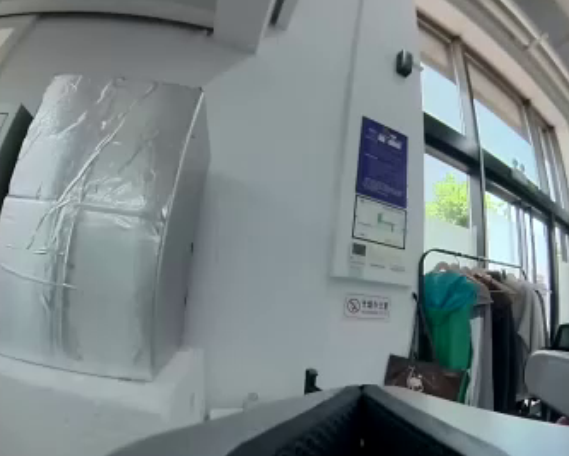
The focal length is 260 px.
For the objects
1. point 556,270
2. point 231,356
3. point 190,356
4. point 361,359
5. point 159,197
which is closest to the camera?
point 159,197

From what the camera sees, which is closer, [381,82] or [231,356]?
[231,356]

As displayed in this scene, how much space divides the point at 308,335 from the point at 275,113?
98.6cm

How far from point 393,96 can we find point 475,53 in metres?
2.660

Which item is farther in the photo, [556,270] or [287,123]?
[556,270]

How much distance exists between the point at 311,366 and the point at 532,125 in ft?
14.254

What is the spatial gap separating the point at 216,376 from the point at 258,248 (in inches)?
19.74

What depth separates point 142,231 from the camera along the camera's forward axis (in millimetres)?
531

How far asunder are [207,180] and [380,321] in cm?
95.0

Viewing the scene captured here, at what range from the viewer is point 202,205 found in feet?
3.293

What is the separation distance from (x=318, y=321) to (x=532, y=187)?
289.3 centimetres

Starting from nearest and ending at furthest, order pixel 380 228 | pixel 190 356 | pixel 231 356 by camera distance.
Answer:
1. pixel 190 356
2. pixel 231 356
3. pixel 380 228

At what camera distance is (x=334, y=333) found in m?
1.005

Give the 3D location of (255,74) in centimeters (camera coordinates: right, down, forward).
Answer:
(-16.6, -74.0, 121.0)

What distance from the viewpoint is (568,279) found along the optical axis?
2.115 metres

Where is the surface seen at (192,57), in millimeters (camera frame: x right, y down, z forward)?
(-465, -802, 1154)

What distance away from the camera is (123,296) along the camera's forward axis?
1.624ft

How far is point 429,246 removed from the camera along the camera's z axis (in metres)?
1.579

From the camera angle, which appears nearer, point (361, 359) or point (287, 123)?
point (361, 359)

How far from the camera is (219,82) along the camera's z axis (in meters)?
1.151

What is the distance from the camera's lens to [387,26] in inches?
61.50

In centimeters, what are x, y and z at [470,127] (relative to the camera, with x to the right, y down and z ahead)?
(166.0, -101.2, 194.4)

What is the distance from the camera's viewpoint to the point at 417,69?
1521 millimetres
